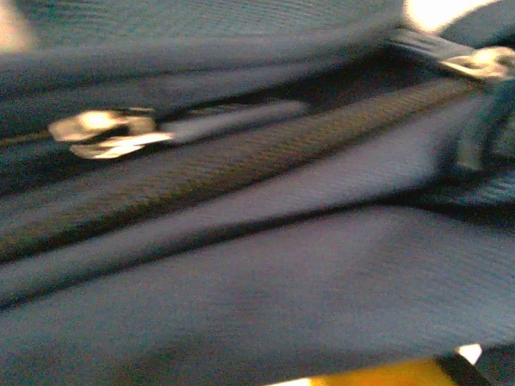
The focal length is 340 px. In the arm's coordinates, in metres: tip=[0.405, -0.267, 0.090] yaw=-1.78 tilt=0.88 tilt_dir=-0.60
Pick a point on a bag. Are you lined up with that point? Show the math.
Bag: pixel (257, 194)
Spot straight below the gripper: (277, 311)
Offset right in the image ≈ -0.018 m
Offset up in the image ≈ 0.024 m
Image right, in the arm's axes = (cos(yaw), sin(yaw)) = (cos(-1.78), sin(-1.78)) = (-0.208, -0.978)
Image up, in the arm's axes = (-sin(yaw), cos(yaw)) = (0.978, -0.208)
Move = offset right · image right + offset up · image up = -0.018 · (-0.208, -0.978) + 0.024 · (0.978, -0.208) = (0.027, 0.013) m
Goal = tip + move = (0.405, -0.267) + (0.027, 0.013) = (0.432, -0.254) m
Distance to move = √(0.027² + 0.013²) = 0.030 m
Lined up (within 0.02 m)? 0.030 ≥ 0.02, so no
